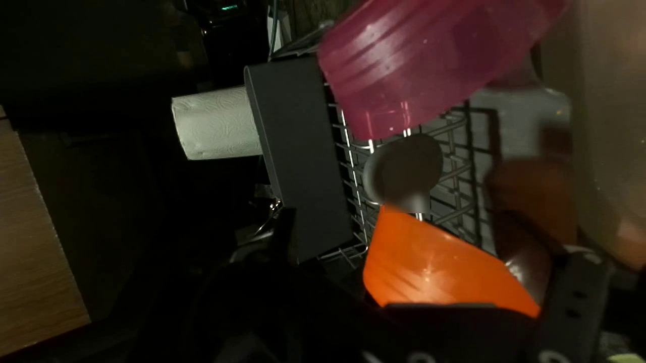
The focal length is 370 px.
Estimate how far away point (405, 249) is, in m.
0.185
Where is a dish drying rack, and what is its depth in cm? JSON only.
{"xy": [454, 217], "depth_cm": 33.4}
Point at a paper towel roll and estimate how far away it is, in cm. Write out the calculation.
Pixel: (212, 114)
Edges: (210, 92), (221, 158)
Span in the image = √((221 − 210)² + (158 − 92)²) = 67 px
Actual span ≈ 13.1 cm
Depth = focal length × actual span / span in the image = 370 × 13.1 / 67 = 72.3 cm
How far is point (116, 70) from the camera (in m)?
1.474
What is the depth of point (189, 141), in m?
0.707
